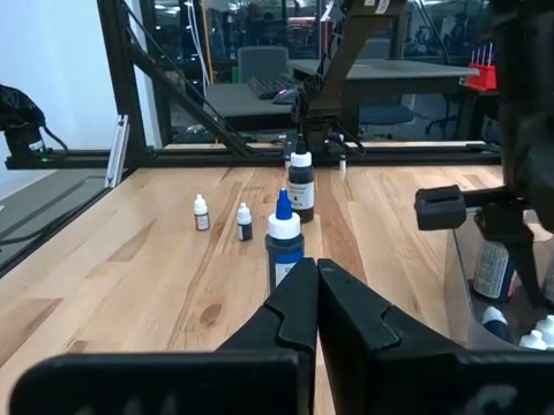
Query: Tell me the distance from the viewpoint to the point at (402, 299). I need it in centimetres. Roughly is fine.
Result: 36
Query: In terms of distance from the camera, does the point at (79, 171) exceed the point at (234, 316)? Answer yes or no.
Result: yes
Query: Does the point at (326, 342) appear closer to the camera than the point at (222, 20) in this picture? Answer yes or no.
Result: yes
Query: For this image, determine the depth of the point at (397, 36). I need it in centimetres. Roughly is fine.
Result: 167
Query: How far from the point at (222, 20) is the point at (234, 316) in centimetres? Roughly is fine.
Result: 363
